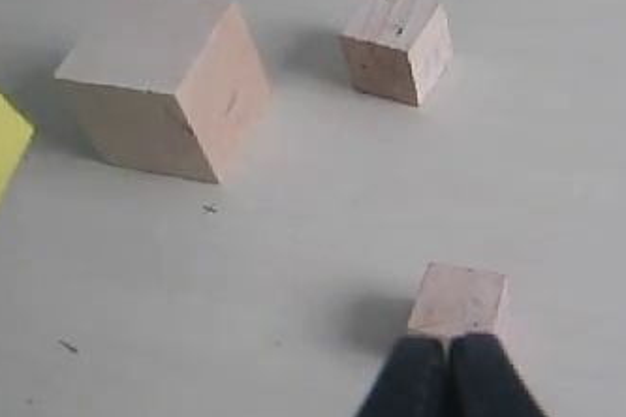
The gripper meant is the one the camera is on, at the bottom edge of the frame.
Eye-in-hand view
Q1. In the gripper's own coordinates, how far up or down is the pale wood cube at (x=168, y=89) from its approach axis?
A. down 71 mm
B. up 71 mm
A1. A

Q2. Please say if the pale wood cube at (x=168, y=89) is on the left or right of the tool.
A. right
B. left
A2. B

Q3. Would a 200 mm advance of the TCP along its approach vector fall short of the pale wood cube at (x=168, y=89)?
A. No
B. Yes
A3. B

